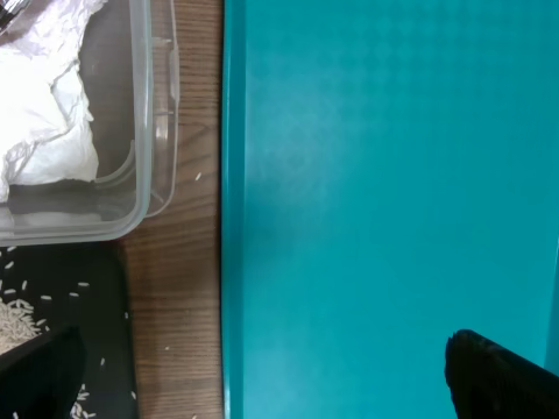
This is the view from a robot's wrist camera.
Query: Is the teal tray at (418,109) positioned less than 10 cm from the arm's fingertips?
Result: no
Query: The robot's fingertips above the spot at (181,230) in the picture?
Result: no
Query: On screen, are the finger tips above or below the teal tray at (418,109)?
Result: below
